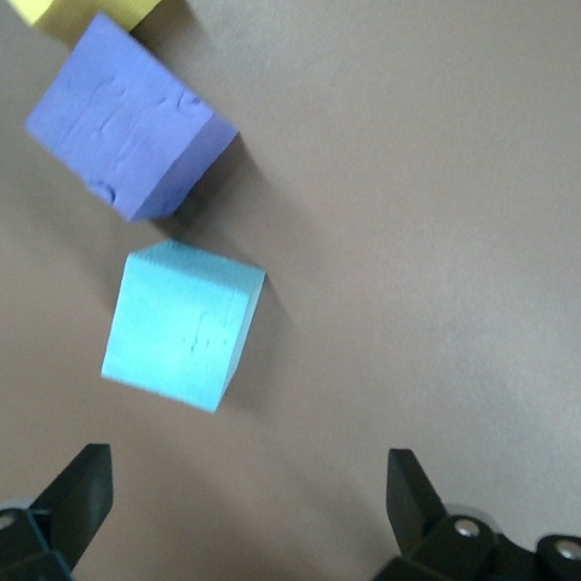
If the robot picked up the purple block at pixel column 128, row 134, which way would it have to carry it in the image to reach the loose light blue block at pixel column 182, row 323, down or up?
Down.

gripper needs to avoid the purple block at pixel column 128, row 134 — move left or right?
Right.

Based on the image, should the gripper go left or right to retreat from the loose light blue block at pixel column 182, row 323?
Right.

After a forward step of 10 cm, would the gripper's fingertips sit short of the loose light blue block at pixel column 182, row 323?
No.

